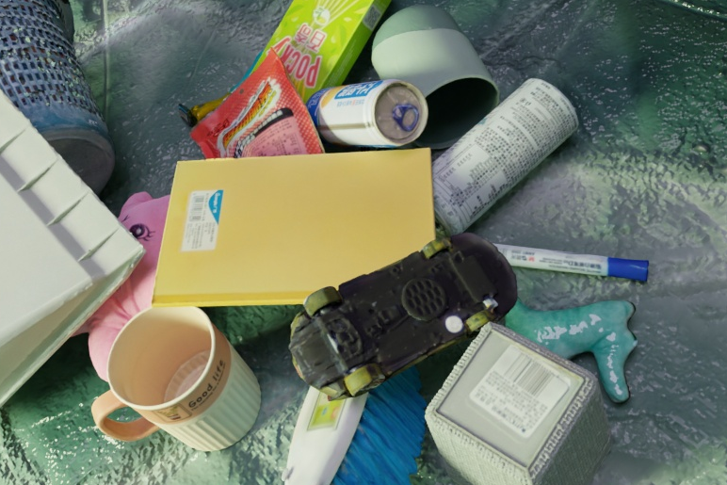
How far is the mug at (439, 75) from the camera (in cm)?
75.7
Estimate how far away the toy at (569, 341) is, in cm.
61.5
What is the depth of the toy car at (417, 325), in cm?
56.5
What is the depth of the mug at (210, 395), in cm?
65.0
